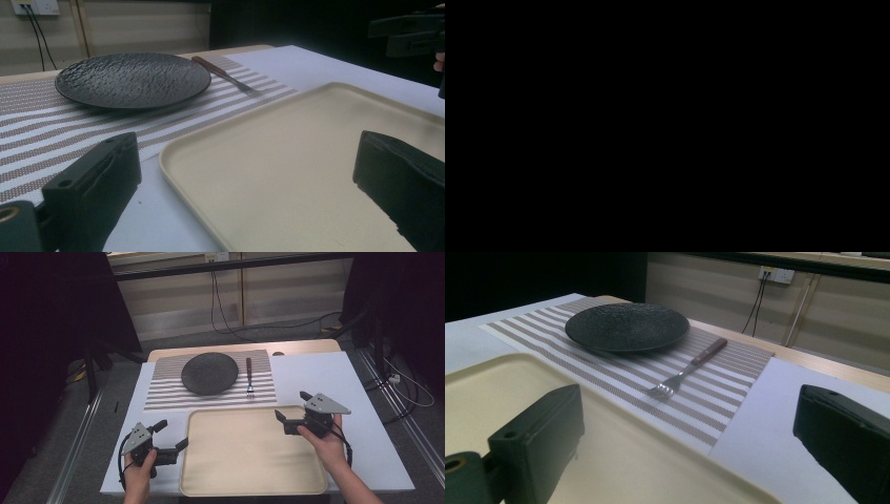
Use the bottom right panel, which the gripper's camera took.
Please tell me the depth of pixel (490, 342) as seen from the camera. Round it.
35 cm

Please tell me the depth of the fork at (687, 371) as seen from the camera. Round it.
31 cm

Please tell me the depth of the round black textured plate at (627, 325) as seen from the camera. Round it.
41 cm

Please tell me the depth of pixel (710, 411) as seen from the camera. Round it.
25 cm

